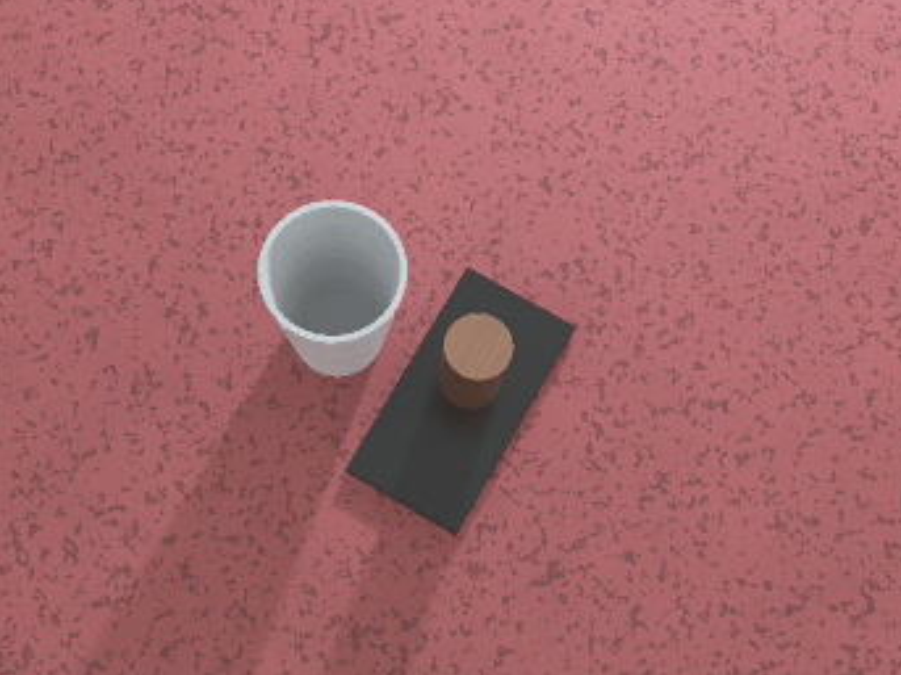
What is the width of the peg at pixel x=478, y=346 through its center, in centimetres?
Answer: Roughly 3 centimetres.
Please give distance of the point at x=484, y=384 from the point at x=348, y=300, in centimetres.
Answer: Roughly 10 centimetres.
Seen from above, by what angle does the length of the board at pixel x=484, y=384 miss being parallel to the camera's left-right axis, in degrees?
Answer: Roughly 60 deg.
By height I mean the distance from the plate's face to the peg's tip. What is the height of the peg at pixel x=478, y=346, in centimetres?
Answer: Roughly 6 centimetres.
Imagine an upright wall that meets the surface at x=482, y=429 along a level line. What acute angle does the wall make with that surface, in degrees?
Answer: Roughly 90 deg.
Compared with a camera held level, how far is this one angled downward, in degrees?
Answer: Roughly 73 deg.
